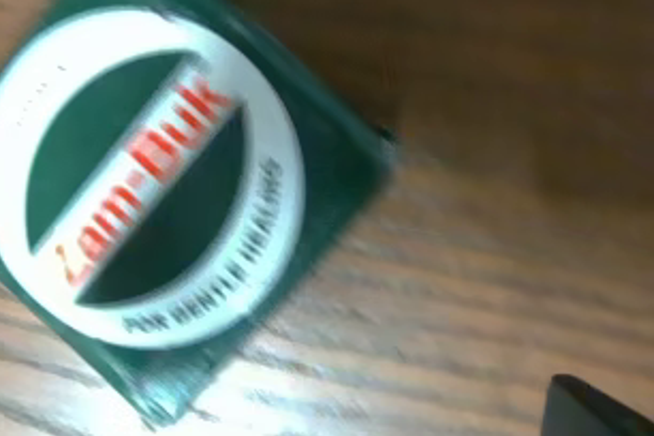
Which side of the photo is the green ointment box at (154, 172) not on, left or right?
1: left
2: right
2
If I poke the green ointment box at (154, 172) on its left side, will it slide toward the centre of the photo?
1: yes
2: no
1
